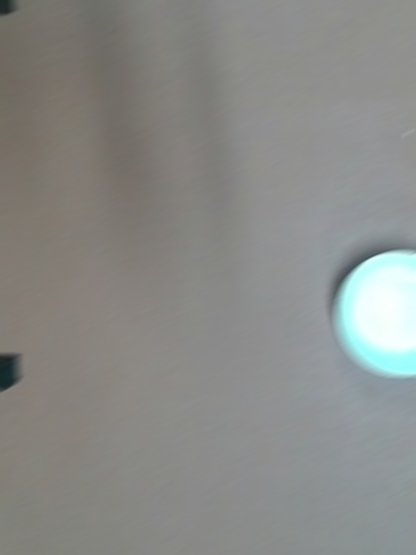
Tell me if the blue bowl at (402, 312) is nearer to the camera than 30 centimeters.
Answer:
no
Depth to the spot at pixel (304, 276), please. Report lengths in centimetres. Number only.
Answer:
61.0
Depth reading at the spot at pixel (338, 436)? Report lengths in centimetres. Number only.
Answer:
61.3
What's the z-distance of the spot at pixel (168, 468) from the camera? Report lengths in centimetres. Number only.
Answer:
65.0
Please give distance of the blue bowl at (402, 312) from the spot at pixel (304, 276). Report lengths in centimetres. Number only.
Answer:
10.7
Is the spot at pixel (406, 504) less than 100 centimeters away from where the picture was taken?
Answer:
yes
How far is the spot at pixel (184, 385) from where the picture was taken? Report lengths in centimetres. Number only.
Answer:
64.2
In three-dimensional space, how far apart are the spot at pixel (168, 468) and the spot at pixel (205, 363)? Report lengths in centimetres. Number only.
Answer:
12.4
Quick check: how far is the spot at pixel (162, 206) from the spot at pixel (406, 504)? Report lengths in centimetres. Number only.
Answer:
40.2
